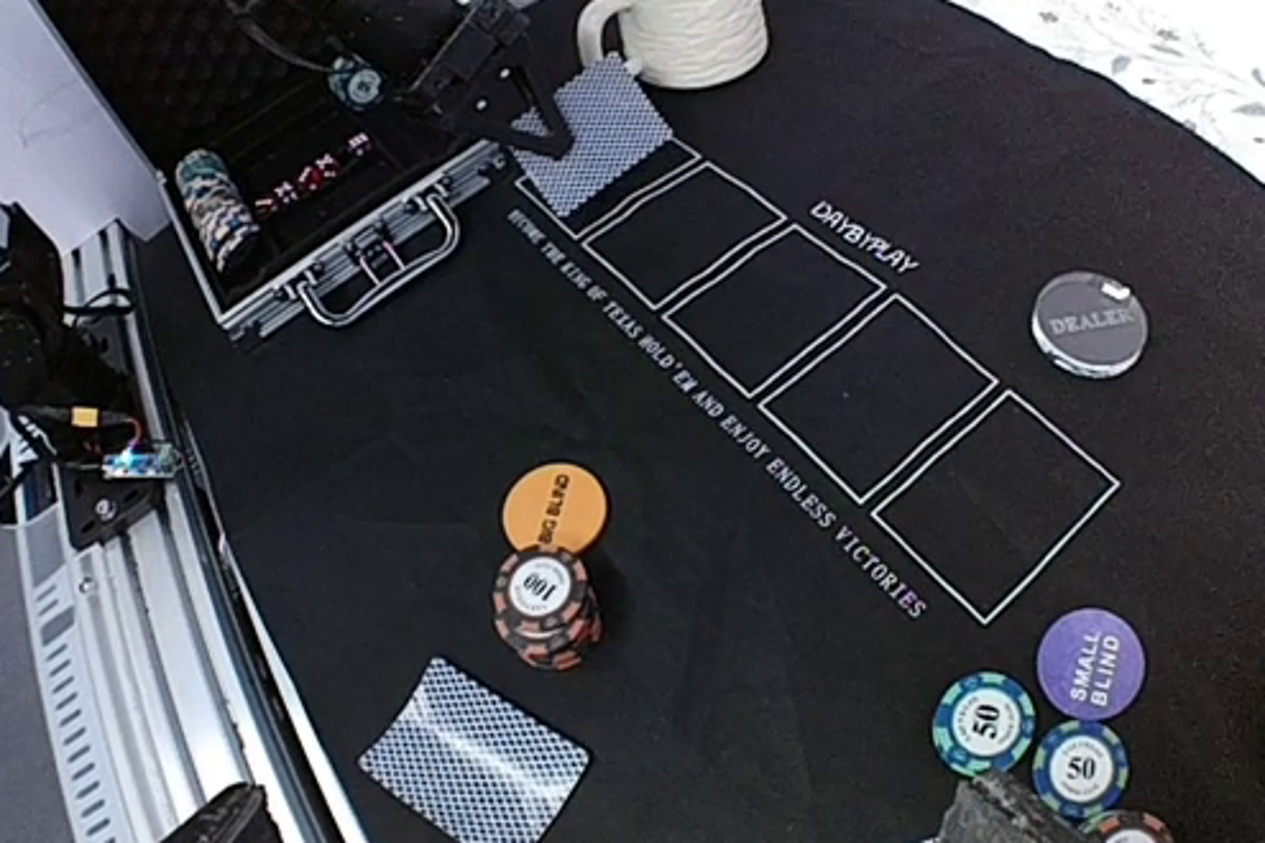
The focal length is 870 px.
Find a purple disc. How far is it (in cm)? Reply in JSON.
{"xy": [1089, 662], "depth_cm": 30.0}
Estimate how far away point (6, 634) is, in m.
0.426
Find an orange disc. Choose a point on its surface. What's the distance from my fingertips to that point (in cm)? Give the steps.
Where the fingertips would meet: at (613, 832), depth ~ 9.3 cm
Orange disc: at (555, 507), depth ~ 39.8 cm
Forward = object depth - fingertip depth = 39.8 - 9.3 = 30.5 cm
Right of the fingertips ~ -2.3 cm
Down from the fingertips ~ 0.2 cm
Straight-line distance = sqrt(forward**2 + right**2 + down**2) = sqrt(30.5**2 + (-2.3)**2 + 0.2**2) = 30.6 cm
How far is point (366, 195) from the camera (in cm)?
54.4
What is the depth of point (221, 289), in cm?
50.9
